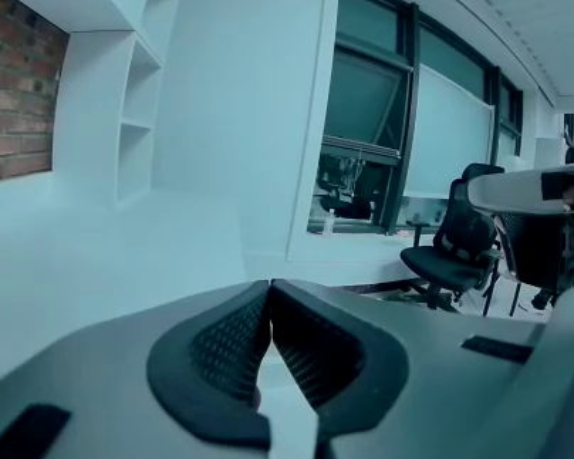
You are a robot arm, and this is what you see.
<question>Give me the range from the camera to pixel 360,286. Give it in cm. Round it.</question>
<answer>I'd estimate 160 centimeters.</answer>
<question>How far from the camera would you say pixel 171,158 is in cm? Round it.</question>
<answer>The depth is 94 centimeters.</answer>
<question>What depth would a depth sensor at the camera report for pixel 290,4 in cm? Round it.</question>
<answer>Depth: 78 centimeters.</answer>
